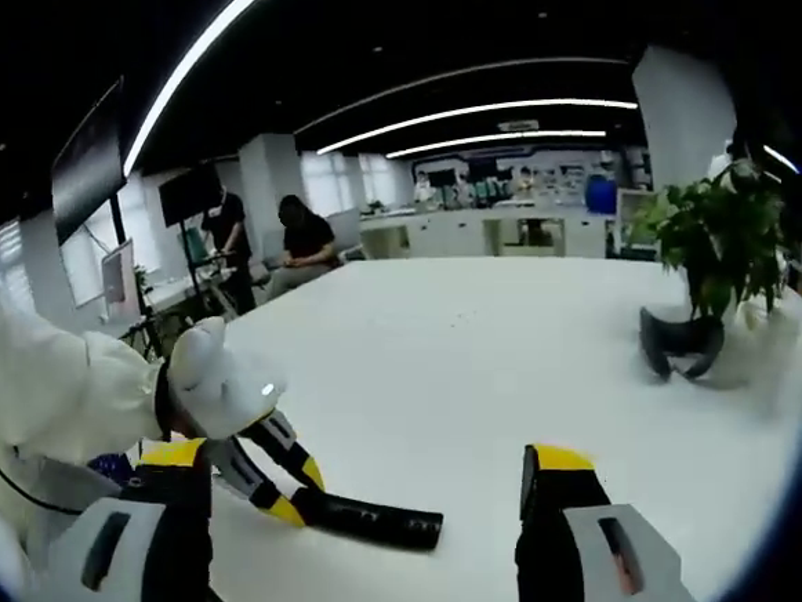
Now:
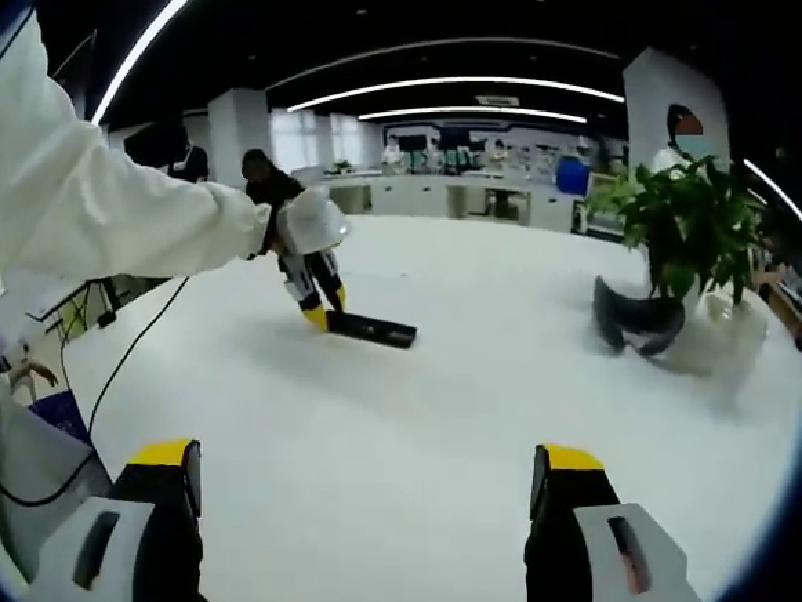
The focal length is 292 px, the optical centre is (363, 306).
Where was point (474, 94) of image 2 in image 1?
[495, 122]
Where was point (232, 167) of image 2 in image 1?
[268, 213]
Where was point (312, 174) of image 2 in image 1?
[348, 217]
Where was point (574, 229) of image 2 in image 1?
[609, 251]
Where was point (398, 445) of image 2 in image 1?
[464, 491]
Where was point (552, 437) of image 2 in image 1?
[607, 469]
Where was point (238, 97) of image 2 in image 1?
[267, 142]
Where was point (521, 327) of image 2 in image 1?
[571, 365]
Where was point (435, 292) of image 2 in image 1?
[487, 335]
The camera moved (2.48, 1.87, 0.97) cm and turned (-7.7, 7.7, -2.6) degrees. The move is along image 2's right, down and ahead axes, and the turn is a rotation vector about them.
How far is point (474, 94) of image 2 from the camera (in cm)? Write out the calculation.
Match in image 1: (495, 122)
Lens distortion: too large to triangulate
Depth by eye ≈ 359.3 cm
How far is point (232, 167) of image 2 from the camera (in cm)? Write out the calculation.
Match in image 1: (268, 213)
Lens distortion: too large to triangulate
Depth by eye ≈ 295.9 cm
